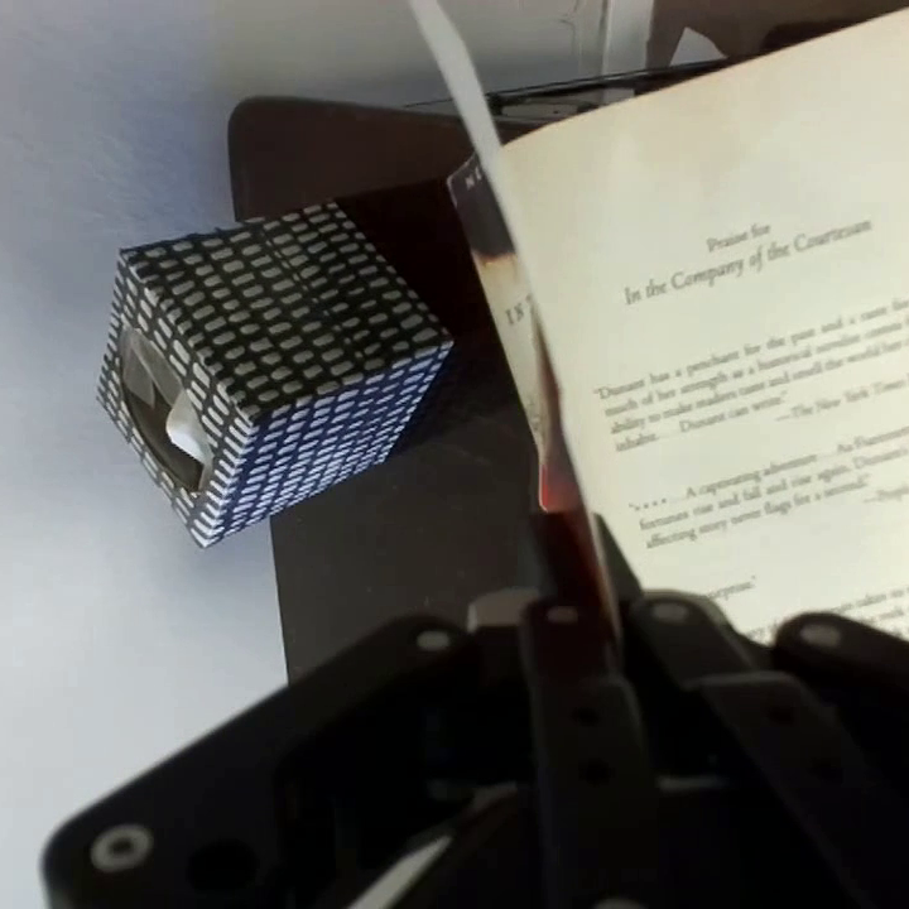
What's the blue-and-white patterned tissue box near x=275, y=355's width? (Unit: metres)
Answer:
~0.17 m
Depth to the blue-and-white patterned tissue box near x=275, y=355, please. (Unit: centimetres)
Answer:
~43 cm
